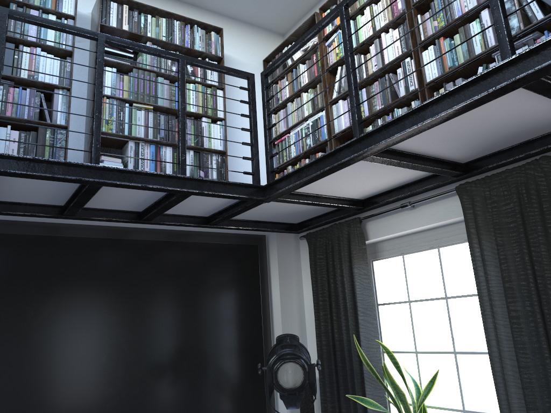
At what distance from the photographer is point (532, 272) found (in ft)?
8.01

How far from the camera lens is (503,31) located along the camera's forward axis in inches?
71.2

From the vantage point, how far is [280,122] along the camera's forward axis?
14.3 ft

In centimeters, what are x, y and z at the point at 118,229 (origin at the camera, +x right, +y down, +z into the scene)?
(-119, 32, 360)

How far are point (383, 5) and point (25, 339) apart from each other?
10.8 feet

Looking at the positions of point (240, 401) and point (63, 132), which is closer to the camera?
point (63, 132)

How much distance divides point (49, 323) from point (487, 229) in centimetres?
283

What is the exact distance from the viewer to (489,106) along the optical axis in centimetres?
212

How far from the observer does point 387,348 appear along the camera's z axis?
3250mm

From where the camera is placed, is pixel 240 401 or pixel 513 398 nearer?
pixel 513 398

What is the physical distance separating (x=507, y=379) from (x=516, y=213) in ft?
2.85

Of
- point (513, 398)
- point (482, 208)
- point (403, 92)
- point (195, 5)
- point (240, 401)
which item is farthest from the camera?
point (195, 5)

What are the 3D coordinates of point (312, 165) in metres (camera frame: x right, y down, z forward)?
(0.22, -0.12, 2.75)

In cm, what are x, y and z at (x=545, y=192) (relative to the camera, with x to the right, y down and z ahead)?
(139, 3, 245)

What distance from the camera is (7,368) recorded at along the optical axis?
2993 millimetres

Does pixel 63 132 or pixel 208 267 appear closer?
pixel 63 132

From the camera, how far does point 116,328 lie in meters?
3.41

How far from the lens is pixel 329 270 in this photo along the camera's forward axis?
382 cm

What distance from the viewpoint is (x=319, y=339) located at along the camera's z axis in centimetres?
379

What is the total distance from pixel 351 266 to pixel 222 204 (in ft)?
3.54

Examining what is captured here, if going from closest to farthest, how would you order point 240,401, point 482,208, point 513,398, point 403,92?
point 513,398
point 482,208
point 403,92
point 240,401

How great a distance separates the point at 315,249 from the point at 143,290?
142cm

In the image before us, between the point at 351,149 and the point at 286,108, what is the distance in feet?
6.24
